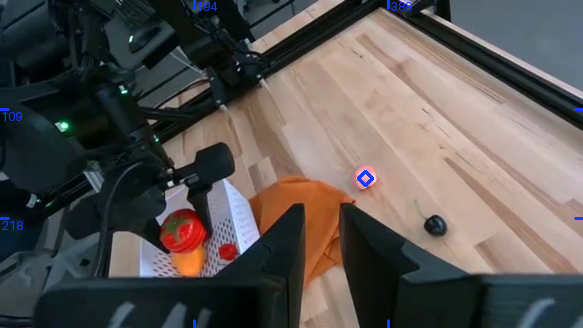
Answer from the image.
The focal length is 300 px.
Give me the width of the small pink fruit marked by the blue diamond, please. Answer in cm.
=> approx. 3.2 cm
